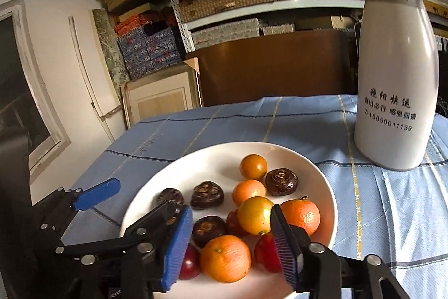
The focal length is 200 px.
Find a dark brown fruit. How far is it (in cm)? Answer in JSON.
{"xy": [282, 181], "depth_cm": 23.7}
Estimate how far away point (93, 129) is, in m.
1.144
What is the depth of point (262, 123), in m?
0.420
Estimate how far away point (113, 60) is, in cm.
119.3
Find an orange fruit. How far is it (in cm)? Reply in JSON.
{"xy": [226, 256], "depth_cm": 15.6}
